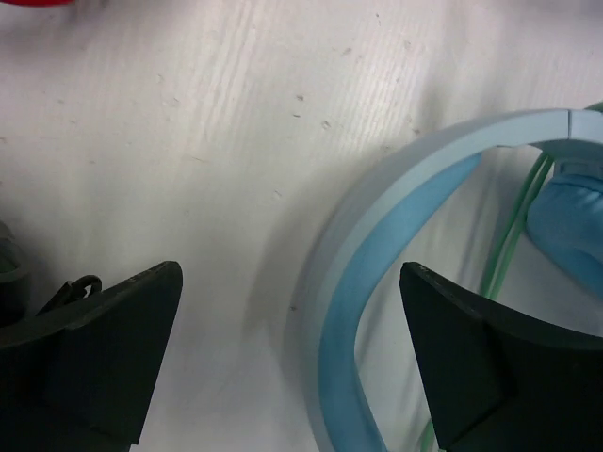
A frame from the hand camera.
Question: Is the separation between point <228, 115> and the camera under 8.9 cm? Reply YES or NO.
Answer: NO

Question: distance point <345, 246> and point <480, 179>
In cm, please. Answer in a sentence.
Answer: Measured in 3D, the distance from point <345, 246> to point <480, 179> is 10.0 cm.

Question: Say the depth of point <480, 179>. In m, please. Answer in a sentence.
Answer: In this image, the depth of point <480, 179> is roughly 0.185 m.

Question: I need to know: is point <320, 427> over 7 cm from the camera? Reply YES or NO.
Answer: YES

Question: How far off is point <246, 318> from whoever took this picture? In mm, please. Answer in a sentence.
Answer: The camera sees point <246, 318> at a depth of 168 mm.

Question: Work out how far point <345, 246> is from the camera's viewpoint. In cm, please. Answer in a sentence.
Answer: Looking through the camera, point <345, 246> is about 12.6 cm away.

